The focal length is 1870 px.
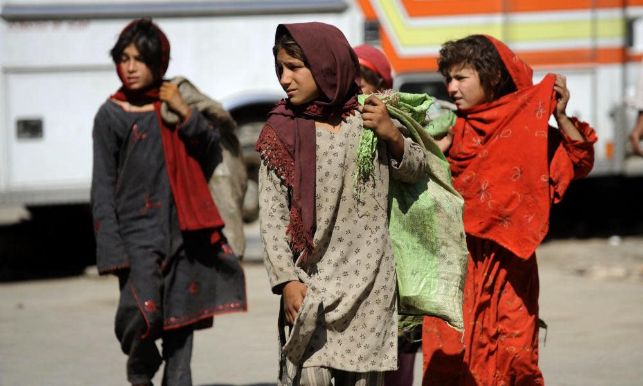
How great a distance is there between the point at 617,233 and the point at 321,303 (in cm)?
1527

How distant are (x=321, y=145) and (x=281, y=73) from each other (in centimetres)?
29

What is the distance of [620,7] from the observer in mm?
18812

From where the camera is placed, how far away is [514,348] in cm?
756

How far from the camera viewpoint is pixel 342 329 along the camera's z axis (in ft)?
20.0

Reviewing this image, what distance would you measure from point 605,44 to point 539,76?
30.7 inches

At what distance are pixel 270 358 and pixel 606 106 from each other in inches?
331

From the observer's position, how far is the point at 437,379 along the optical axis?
298 inches

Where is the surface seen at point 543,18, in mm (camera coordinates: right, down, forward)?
(2177, -1704, 18344)

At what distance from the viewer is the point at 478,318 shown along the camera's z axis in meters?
7.65

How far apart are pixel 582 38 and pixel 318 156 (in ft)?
41.9

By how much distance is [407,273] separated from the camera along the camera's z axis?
6.47 meters

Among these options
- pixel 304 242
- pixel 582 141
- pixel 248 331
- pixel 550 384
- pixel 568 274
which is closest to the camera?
pixel 304 242

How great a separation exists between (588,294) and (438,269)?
27.6 ft

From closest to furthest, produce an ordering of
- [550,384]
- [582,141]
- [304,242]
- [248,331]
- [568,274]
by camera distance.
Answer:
[304,242], [582,141], [550,384], [248,331], [568,274]

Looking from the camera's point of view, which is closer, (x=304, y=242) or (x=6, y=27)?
(x=304, y=242)

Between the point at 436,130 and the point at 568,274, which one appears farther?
the point at 568,274

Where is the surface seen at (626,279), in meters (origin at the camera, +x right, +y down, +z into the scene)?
(2.64, 0.75, 16.19)

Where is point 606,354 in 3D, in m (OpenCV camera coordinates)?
(1.67, 0.95, 11.01)

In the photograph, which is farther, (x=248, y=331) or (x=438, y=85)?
(x=438, y=85)

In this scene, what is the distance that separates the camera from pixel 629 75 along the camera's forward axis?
18.8 m

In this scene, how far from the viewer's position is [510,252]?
769 cm

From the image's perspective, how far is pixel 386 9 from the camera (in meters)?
18.0
